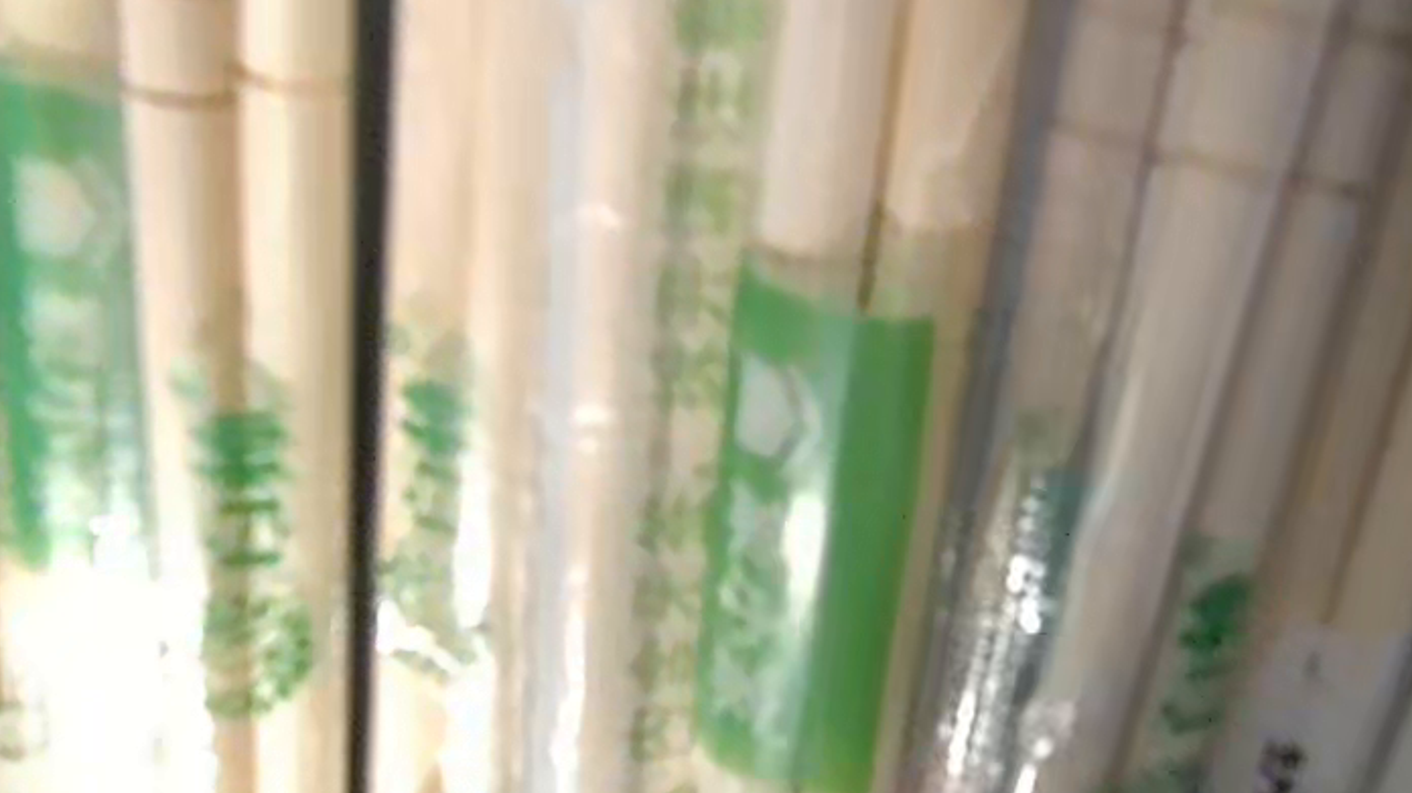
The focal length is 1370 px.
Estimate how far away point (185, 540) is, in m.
0.083
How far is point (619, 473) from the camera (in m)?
0.080
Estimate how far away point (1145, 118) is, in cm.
7.0
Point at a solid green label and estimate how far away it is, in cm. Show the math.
Location: (824, 400)
Edge pixels: (781, 783), (837, 304)
Span in the image = √((837 - 781)² + (783 - 304)²) = 482 px
Real span ≈ 2.7 cm
Distance = focal length · real span / span in the image = 1370 · 2.7 / 482 = 7.7 cm
